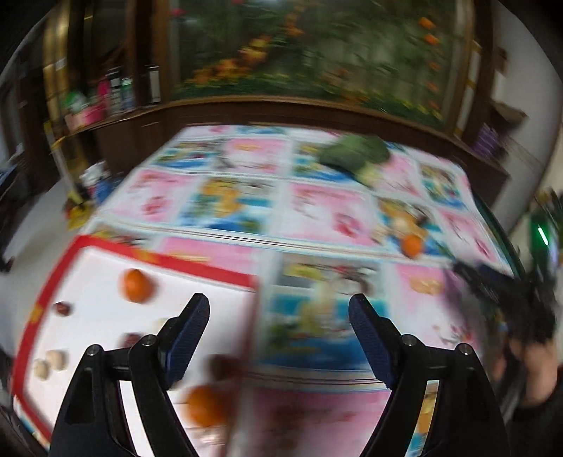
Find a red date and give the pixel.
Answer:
(63,308)

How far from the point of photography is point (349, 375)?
14.7cm

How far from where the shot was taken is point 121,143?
1.002 m

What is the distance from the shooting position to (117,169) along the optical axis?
1151 mm

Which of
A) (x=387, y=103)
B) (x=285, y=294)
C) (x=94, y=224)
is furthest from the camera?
(x=387, y=103)

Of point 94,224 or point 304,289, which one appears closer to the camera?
point 304,289

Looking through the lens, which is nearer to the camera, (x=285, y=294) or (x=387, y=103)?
(x=285, y=294)

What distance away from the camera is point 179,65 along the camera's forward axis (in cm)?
86.1

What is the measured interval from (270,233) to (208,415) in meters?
0.199

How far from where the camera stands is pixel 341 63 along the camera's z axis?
82.0 cm

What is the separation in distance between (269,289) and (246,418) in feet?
0.399

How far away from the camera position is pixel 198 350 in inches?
6.03

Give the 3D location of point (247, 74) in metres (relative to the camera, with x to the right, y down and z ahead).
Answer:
(-0.165, -0.864, 0.899)

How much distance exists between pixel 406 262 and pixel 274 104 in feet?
3.343

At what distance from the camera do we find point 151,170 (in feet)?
1.121

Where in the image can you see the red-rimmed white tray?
(197, 262)

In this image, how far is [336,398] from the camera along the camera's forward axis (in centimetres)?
13.3

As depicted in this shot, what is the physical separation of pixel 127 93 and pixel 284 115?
1.072 m

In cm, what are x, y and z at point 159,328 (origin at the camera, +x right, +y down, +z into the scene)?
(-10.7, 8.1, 16.1)
